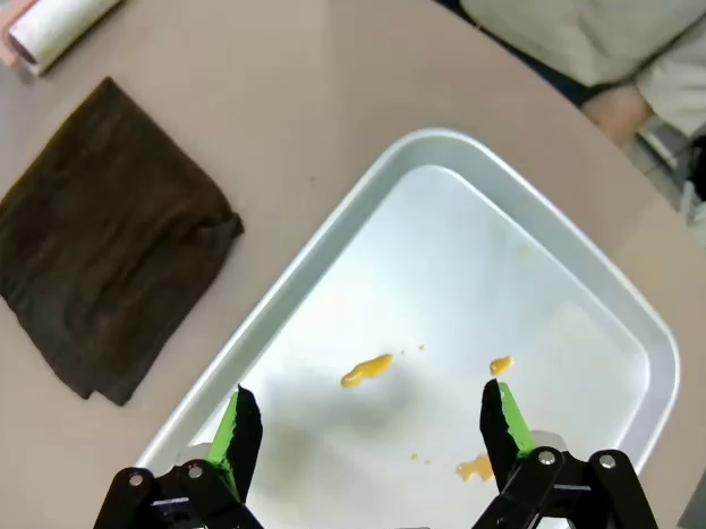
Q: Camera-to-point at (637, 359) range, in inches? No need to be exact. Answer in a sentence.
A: The point at (637, 359) lies at roughly 11 inches from the camera.
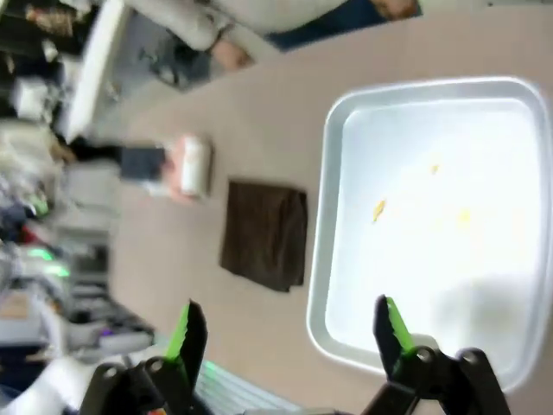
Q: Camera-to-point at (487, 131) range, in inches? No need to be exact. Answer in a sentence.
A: The point at (487, 131) lies at roughly 12 inches from the camera.
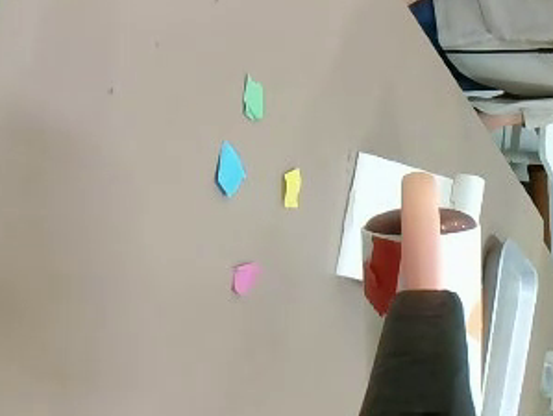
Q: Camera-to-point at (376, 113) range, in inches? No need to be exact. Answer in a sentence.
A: The point at (376, 113) lies at roughly 22 inches from the camera.
